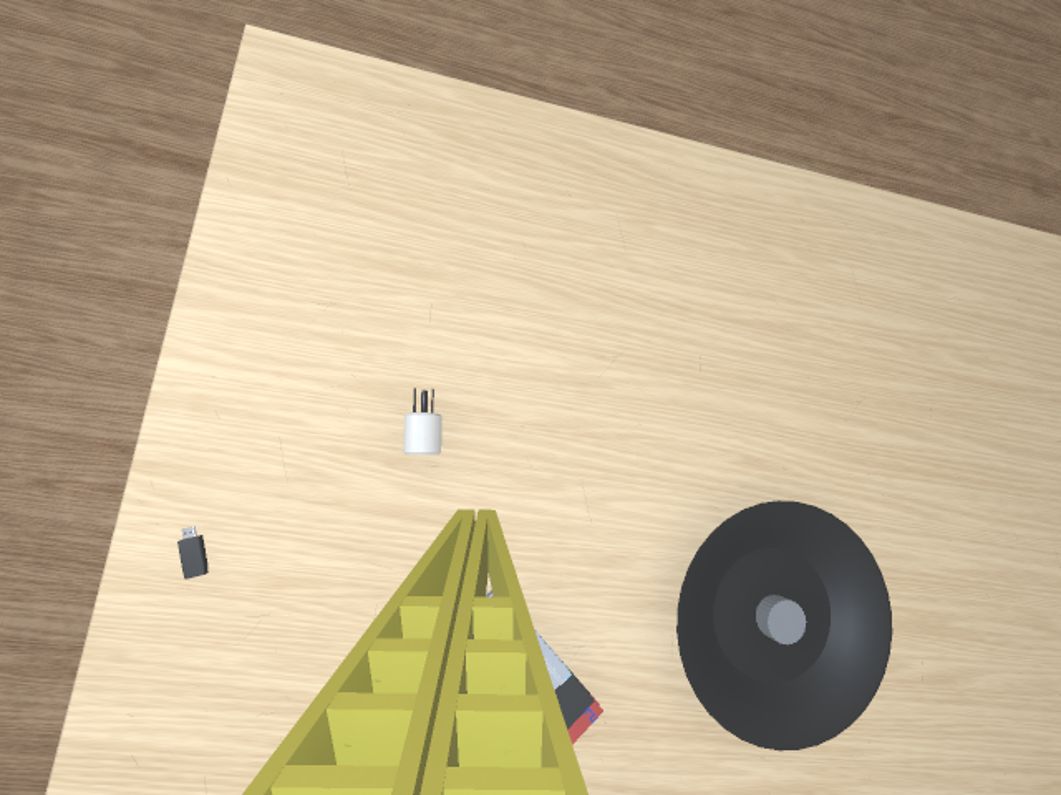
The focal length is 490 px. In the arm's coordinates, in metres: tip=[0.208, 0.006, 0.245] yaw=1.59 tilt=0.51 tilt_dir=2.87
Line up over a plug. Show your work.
Plug: pixel (193, 554)
Where the gripper would land: (455, 476)
Gap right in the picture ≈ -0.174 m
Gap up in the picture ≈ -0.052 m
Picture right, in the arm's axes = (cos(yaw), sin(yaw)) = (cos(1.59), sin(1.59)) = (-0.019, 1.000)
Picture up, in the arm's axes = (-sin(yaw), cos(yaw)) = (-1.000, -0.019)
Move = gap right × picture right + gap up × picture up = -0.174 × (-0.019, 1.000) + (-0.052) × (-1.000, -0.019) = (0.055, -0.173) m
Goal = tip + move = (0.208, 0.006) + (0.055, -0.173) = (0.263, -0.167) m
Distance to move = √(0.055² + (-0.173)²) = 0.182 m
Lined up already (within 0.02 m)? 0.182 ≥ 0.02, so no
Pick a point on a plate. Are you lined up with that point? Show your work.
Plate: pixel (766, 669)
Where the gripper would land: (455, 476)
Gap right in the picture ≈ 0.250 m
Gap up in the picture ≈ -0.150 m
Picture right, in the arm's axes = (cos(yaw), sin(yaw)) = (cos(1.59), sin(1.59)) = (-0.019, 1.000)
Picture up, in the arm's axes = (-sin(yaw), cos(yaw)) = (-1.000, -0.019)
Move = gap right × picture right + gap up × picture up = 0.250 × (-0.019, 1.000) + (-0.150) × (-1.000, -0.019) = (0.145, 0.253) m
Goal = tip + move = (0.208, 0.006) + (0.145, 0.253) = (0.353, 0.259) m
Distance to move = √(0.145² + 0.253²) = 0.292 m
Lined up (within 0.02 m)? 0.292 ≥ 0.02, so no
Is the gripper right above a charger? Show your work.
Charger: pixel (423, 428)
Where the gripper would land: (455, 476)
Gap right in the picture ≈ -0.024 m
Gap up in the picture ≈ 0.035 m
Picture right, in the arm's axes = (cos(yaw), sin(yaw)) = (cos(1.59), sin(1.59)) = (-0.019, 1.000)
Picture up, in the arm's axes = (-sin(yaw), cos(yaw)) = (-1.000, -0.019)
Move = gap right × picture right + gap up × picture up = -0.024 × (-0.019, 1.000) + 0.035 × (-1.000, -0.019) = (-0.035, -0.025) m
Goal = tip + move = (0.208, 0.006) + (-0.035, -0.025) = (0.173, -0.019) m
Distance to move = √((-0.035)² + (-0.025)²) = 0.043 m
Lined up (within 0.02 m)? 0.043 ≥ 0.02, so no
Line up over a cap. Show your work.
Cap: pixel (781, 620)
Where the gripper would land: (455, 476)
Gap right in the picture ≈ 0.254 m
Gap up in the picture ≈ -0.108 m
Picture right, in the arm's axes = (cos(yaw), sin(yaw)) = (cos(1.59), sin(1.59)) = (-0.019, 1.000)
Picture up, in the arm's axes = (-sin(yaw), cos(yaw)) = (-1.000, -0.019)
Move = gap right × picture right + gap up × picture up = 0.254 × (-0.019, 1.000) + (-0.108) × (-1.000, -0.019) = (0.103, 0.256) m
Goal = tip + move = (0.208, 0.006) + (0.103, 0.256) = (0.311, 0.262) m
Distance to move = √(0.103² + 0.256²) = 0.276 m
Lined up already (within 0.02 m)? 0.276 ≥ 0.02, so no
